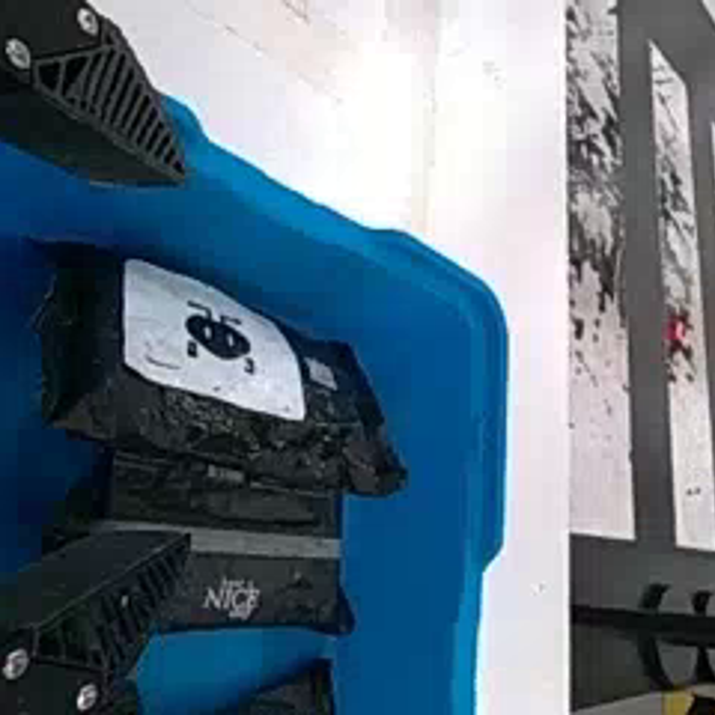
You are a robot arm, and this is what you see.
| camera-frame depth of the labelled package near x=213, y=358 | 226 millimetres |
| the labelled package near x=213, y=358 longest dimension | 129 millimetres |
